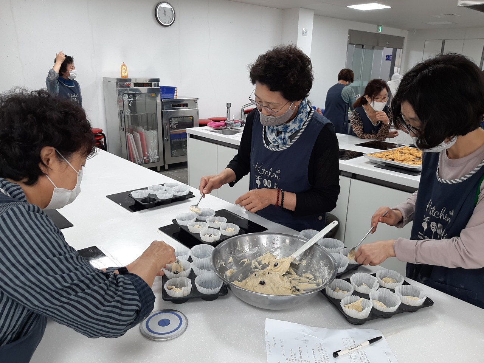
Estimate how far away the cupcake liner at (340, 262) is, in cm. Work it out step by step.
Endpoints: (333, 252), (340, 273)
Actual size ~ 7.1 cm
Size in pixels = sqrt((340 - 333)**2 + (273 - 252)**2) = 22 px
Focal length ~ 360 px
Distance from the camera = focal length * actual size / size in pixels = 360 * 7.1 / 22 = 116.2 cm
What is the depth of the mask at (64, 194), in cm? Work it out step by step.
Endpoints: (55, 149), (54, 209)
Actual size ~ 17.7 cm
Size in pixels = sqrt((55 - 54)**2 + (209 - 149)**2) = 60 px
Distance from the camera = focal length * actual size / size in pixels = 360 * 17.7 / 60 = 106.2 cm
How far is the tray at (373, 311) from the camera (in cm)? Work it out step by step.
Endpoints: (321, 292), (433, 303)
Actual size ~ 31.8 cm
Size in pixels = sqrt((433 - 321)**2 + (303 - 292)**2) = 113 px
Distance from the camera = focal length * actual size / size in pixels = 360 * 31.8 / 113 = 101.3 cm
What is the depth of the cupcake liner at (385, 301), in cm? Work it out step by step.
Endpoints: (370, 300), (400, 300)
Actual size ~ 8.1 cm
Size in pixels = 400 - 370 = 30 px
Distance from the camera = focal length * actual size / size in pixels = 360 * 8.1 / 30 = 97.2 cm
